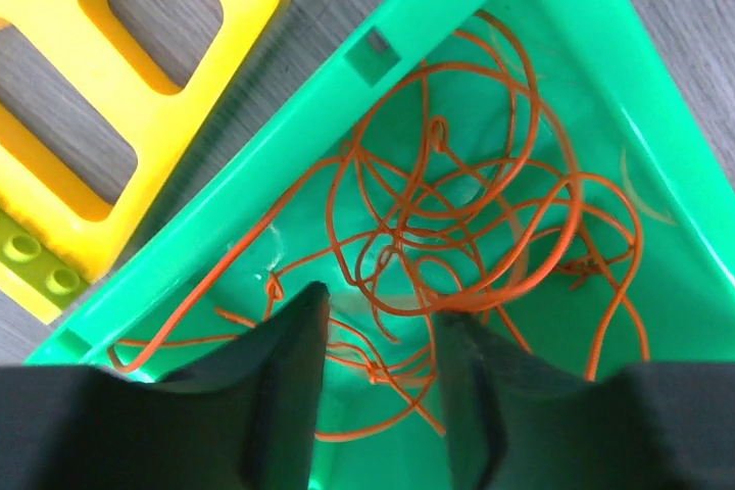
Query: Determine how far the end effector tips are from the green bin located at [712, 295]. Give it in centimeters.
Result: approximately 9.2 cm
